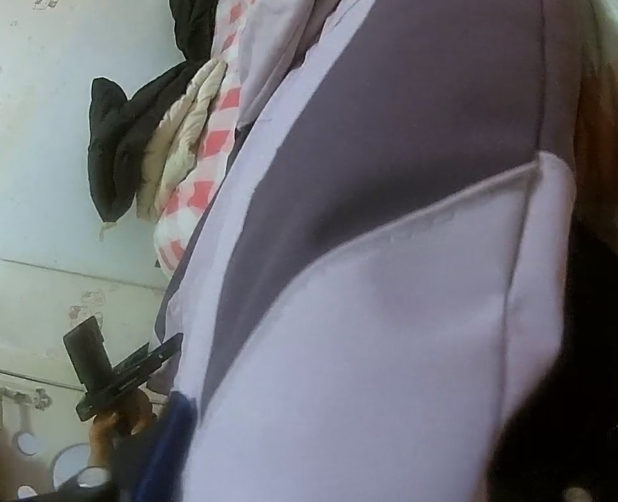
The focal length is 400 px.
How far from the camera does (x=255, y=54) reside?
49.9 cm

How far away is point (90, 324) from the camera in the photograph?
493 mm

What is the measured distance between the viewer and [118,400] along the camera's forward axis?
17.92 inches

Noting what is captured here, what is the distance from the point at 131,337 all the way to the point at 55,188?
18.88 inches

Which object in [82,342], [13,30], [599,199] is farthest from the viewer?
[13,30]

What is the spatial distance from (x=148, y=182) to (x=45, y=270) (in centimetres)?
42.9

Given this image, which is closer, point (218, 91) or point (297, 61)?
point (297, 61)

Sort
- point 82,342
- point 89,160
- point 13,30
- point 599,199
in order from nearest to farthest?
point 599,199, point 82,342, point 89,160, point 13,30

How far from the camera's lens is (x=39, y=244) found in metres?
0.91

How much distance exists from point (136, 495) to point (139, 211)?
880 mm

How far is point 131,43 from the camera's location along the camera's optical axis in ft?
3.61

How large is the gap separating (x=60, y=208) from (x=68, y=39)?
62.6 cm

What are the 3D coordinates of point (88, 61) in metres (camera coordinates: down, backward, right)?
(-0.643, -1.039, -0.692)

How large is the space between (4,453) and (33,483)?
12.0 centimetres

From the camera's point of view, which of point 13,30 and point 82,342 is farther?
point 13,30

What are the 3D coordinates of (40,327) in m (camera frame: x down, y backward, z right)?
(0.185, -0.874, -0.716)

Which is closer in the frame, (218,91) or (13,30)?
(218,91)

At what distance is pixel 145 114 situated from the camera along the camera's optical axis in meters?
0.73

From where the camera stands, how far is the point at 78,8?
41.42 inches

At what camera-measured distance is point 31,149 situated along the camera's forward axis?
935mm

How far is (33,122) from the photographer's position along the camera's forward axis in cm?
94.7

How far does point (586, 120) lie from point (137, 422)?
0.57 meters

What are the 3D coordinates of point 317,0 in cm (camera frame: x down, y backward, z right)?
(-26.5, -35.7, 1.4)
